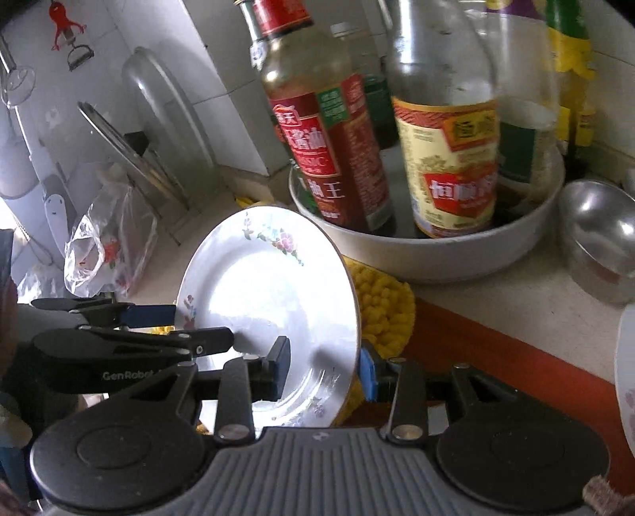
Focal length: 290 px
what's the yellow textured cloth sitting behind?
It's behind the white plate with the floral pattern.

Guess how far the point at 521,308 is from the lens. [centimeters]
19.2

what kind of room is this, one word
Kitchen

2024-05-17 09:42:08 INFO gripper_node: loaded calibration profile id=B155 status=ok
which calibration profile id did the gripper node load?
B155

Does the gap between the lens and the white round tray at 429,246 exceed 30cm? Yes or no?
no

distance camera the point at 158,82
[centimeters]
26.5

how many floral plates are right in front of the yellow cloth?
Just one

